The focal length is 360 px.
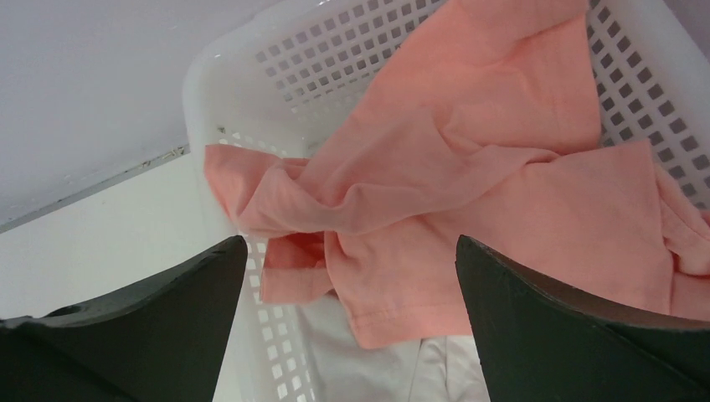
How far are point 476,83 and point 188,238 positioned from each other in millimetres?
279

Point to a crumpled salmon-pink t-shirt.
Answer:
(469, 167)

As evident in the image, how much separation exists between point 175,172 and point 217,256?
0.275 meters

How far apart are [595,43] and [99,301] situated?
0.882 ft

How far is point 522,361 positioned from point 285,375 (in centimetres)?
15.3

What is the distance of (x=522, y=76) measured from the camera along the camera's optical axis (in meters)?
0.241

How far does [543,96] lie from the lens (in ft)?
0.771

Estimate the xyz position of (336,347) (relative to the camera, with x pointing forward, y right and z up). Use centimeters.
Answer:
(23.2, -1.1, -9.4)

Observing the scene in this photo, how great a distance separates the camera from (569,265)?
0.660 ft

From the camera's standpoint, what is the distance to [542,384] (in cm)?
8.2

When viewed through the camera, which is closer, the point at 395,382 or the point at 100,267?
the point at 395,382

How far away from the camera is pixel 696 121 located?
17.2cm

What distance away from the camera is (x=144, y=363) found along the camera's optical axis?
0.078 m

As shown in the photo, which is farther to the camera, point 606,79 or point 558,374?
point 606,79

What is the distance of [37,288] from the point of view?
1.186 ft

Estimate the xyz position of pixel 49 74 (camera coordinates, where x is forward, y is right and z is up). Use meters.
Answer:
(0.228, -0.194, 0.081)

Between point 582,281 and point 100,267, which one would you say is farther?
point 100,267

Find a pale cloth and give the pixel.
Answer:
(377, 360)

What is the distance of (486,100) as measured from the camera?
0.802 feet
